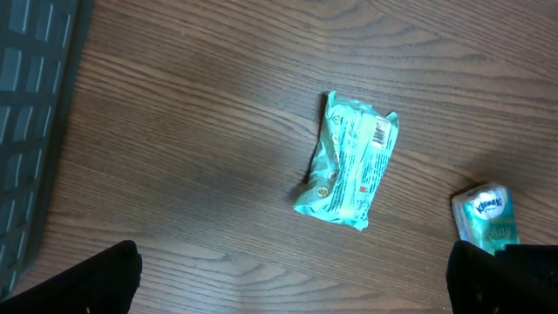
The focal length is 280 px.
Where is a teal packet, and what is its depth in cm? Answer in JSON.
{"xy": [357, 133], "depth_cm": 26.9}
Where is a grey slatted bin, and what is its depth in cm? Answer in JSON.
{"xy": [44, 24], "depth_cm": 18.9}
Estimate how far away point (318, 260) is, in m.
0.313
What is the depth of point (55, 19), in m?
0.199
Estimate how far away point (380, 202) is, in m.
0.309
